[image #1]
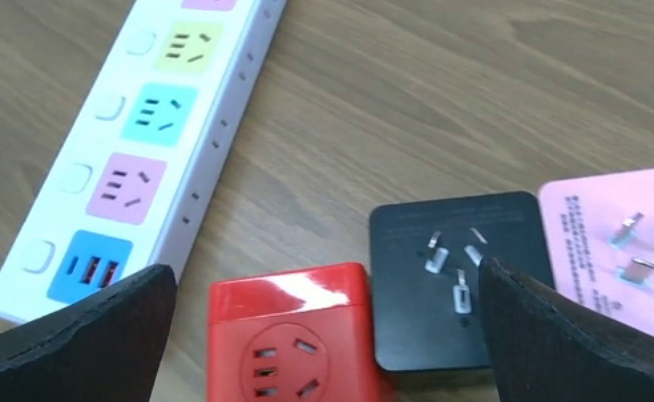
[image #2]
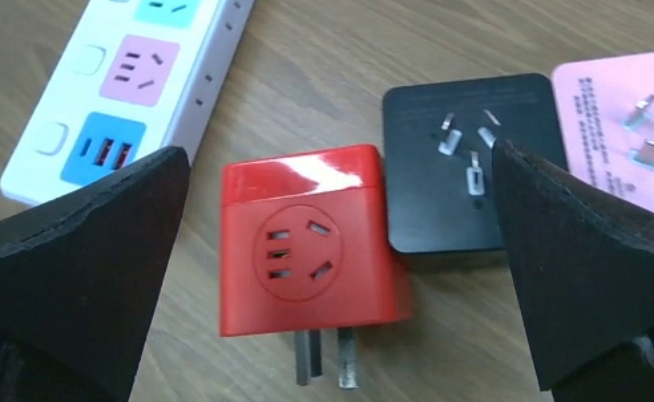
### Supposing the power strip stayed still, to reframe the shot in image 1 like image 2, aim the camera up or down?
Down.

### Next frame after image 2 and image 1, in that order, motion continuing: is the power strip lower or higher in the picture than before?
Lower.

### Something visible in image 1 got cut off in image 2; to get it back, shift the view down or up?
Up.

